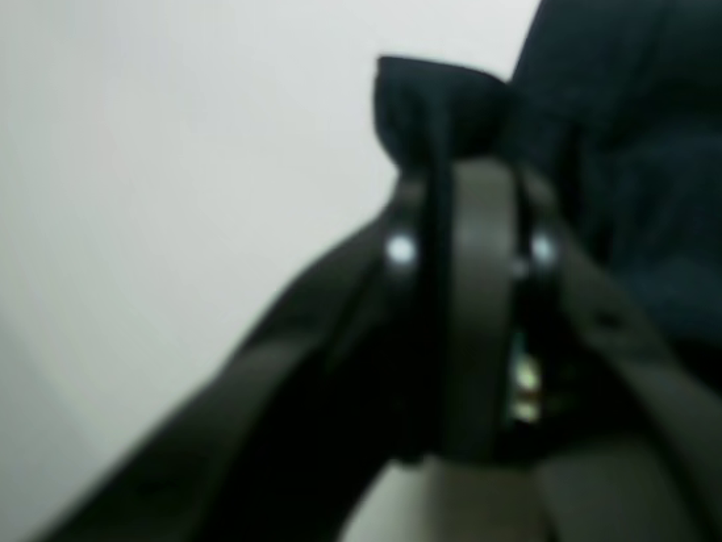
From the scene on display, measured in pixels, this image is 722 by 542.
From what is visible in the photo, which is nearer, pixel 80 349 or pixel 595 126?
pixel 595 126

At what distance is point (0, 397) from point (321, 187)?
0.123m

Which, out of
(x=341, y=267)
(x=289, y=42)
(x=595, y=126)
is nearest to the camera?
(x=341, y=267)

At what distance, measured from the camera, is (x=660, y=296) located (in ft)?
0.419

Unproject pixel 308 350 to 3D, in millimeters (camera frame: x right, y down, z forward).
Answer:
(-5, 9, 81)

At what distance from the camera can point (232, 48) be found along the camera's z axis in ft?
0.660

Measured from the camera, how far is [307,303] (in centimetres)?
9.1

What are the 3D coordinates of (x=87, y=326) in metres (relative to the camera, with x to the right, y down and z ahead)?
(-0.078, 0.016, 0.221)

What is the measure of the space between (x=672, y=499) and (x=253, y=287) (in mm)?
150

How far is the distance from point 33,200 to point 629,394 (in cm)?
20.2

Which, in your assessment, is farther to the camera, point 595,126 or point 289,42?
point 289,42

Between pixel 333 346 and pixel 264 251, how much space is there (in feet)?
0.381

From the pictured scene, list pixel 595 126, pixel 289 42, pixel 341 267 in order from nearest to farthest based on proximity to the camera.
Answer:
1. pixel 341 267
2. pixel 595 126
3. pixel 289 42

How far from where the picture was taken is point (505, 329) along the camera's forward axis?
0.098 m

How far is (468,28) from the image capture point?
174 millimetres

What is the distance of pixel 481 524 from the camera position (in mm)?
174

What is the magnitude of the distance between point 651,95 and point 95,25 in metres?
0.162

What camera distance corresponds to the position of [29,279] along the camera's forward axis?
9.00 inches

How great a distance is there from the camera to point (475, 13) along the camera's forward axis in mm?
174

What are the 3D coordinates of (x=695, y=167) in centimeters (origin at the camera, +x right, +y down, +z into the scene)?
(6.4, -2.0, 13.0)

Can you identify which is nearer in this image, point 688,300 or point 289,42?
point 688,300

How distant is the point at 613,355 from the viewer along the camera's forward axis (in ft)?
0.251

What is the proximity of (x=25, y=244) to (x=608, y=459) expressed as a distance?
0.655ft
